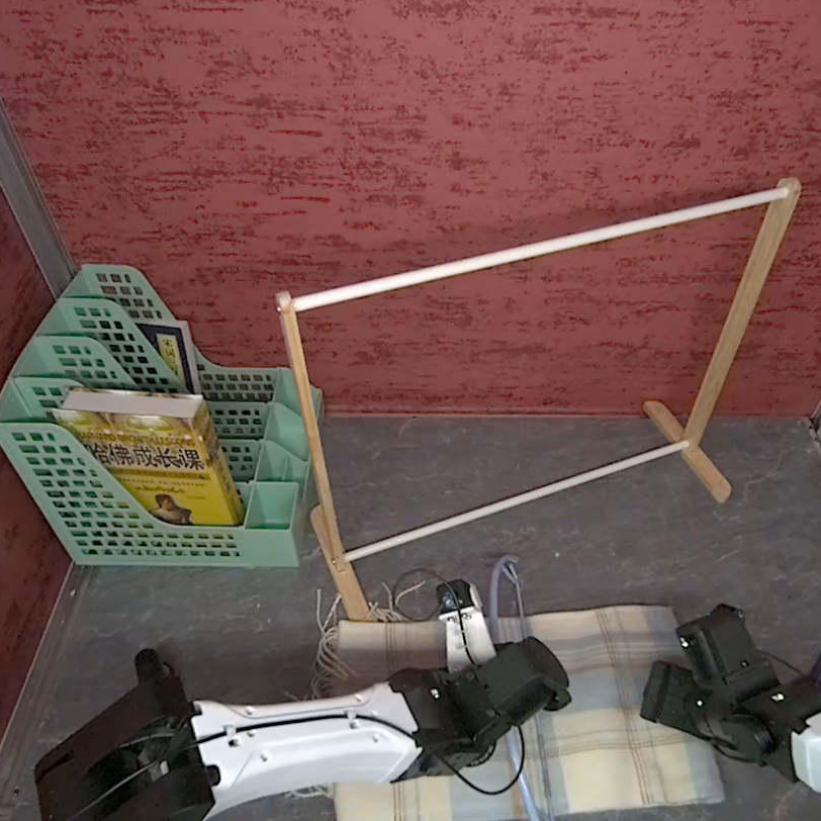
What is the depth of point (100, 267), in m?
1.045
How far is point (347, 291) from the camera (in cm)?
71.7
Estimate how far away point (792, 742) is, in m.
0.599
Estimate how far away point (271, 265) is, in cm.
104.1
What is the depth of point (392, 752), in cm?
55.0
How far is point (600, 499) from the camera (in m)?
1.134
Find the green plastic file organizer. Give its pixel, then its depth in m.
(138, 451), 0.901 m
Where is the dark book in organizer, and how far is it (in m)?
(174, 338), 1.102 m
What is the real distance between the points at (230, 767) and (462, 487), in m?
0.725
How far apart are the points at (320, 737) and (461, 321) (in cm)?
74.6
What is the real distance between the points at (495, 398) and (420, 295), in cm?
23.9
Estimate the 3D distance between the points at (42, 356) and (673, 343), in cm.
91.5
